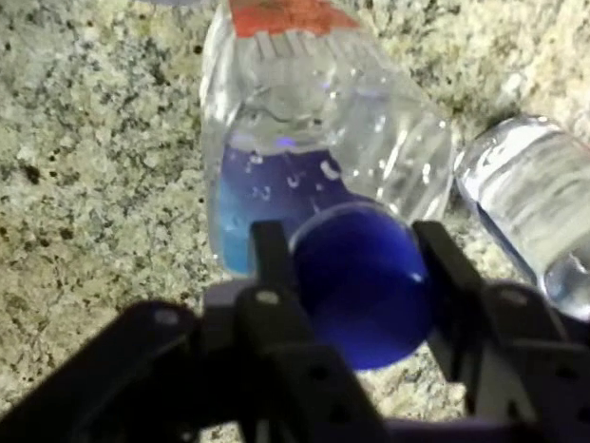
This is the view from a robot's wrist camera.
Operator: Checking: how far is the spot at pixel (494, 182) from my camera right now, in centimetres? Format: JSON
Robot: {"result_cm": 36.4}
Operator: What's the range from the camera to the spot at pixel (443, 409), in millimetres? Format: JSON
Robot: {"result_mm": 493}
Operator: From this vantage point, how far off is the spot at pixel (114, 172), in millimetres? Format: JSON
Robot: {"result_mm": 394}
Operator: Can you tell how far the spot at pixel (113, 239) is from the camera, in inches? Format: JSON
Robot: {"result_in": 16.2}
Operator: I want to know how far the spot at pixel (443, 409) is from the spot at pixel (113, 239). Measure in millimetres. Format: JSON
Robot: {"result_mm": 254}
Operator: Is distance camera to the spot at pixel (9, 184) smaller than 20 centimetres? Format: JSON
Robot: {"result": false}
